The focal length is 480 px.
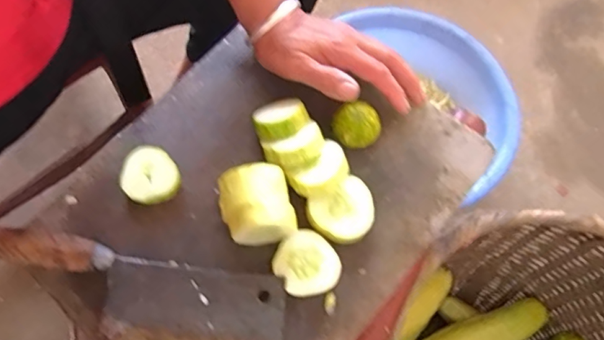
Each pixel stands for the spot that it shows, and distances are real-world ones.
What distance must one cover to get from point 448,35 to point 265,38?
479 millimetres

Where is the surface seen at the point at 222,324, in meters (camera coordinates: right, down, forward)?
(-0.065, 0.124, 0.384)

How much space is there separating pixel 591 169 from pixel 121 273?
0.835 metres

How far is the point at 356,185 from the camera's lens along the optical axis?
1.372ft

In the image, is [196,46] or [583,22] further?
[583,22]

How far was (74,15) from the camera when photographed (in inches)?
17.36

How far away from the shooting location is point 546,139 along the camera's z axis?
933 millimetres

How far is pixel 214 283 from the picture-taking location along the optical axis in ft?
1.277

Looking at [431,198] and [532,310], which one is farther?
[532,310]

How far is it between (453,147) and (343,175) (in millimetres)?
117

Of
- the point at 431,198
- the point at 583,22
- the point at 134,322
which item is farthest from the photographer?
the point at 583,22

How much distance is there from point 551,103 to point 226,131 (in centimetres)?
73.3

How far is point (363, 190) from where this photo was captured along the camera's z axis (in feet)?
1.370

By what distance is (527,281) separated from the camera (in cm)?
72.7

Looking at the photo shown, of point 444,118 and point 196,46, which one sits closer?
point 444,118

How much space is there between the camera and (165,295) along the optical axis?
0.385 meters

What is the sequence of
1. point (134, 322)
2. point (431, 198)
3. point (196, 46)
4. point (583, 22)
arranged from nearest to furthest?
point (134, 322) < point (431, 198) < point (196, 46) < point (583, 22)

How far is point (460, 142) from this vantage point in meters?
0.461

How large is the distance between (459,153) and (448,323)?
1.290 ft

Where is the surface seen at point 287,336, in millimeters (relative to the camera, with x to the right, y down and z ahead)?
(-12, 134, 389)

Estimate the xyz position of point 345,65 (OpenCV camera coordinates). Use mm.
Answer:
(37, -92, 434)

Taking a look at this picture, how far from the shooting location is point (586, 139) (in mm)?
928

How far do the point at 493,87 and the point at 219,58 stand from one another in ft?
1.588
